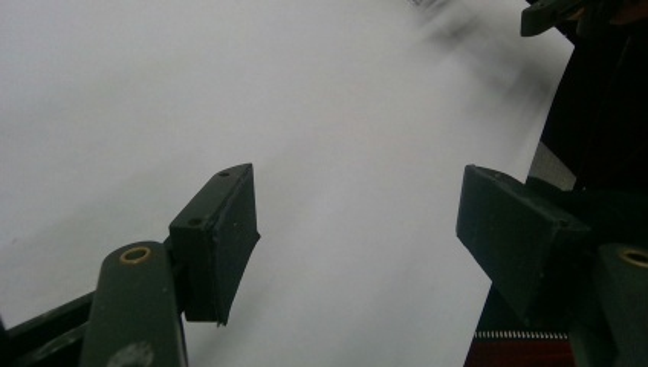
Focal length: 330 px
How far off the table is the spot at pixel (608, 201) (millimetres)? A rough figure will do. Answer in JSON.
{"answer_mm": 23}

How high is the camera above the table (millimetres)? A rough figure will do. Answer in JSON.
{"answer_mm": 152}

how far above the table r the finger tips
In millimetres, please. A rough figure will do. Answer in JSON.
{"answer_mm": 62}

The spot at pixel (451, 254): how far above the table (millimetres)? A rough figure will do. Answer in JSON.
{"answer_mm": 0}

